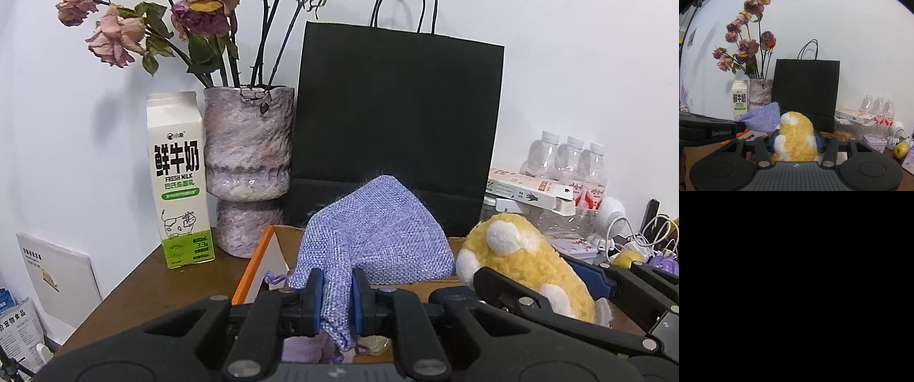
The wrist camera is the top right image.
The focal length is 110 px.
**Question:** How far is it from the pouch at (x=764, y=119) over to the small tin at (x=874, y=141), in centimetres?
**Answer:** 38.9 centimetres

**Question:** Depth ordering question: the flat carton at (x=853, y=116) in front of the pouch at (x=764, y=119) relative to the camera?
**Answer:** no

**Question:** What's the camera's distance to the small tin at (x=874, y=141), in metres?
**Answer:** 0.320 metres

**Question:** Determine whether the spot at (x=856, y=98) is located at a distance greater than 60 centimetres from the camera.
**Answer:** no

